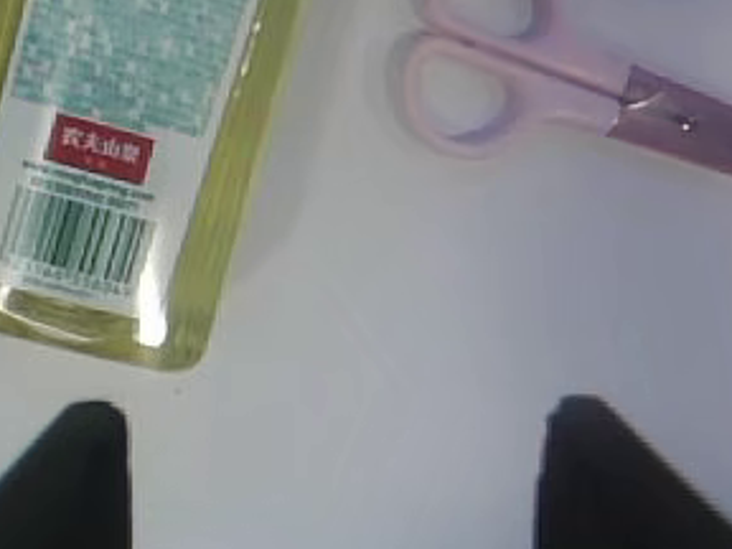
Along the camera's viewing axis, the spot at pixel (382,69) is 29.6 centimetres out.
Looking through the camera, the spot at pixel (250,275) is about 29.5 centimetres away.
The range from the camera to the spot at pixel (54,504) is 9.6 centimetres.
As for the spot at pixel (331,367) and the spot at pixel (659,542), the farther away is the spot at pixel (331,367).
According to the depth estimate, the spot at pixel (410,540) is 31.1 centimetres from the camera.
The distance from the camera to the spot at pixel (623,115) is 30.4 centimetres.
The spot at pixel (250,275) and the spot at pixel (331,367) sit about 3.0 centimetres from each other.
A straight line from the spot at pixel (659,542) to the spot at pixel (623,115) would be 22.2 centimetres long.
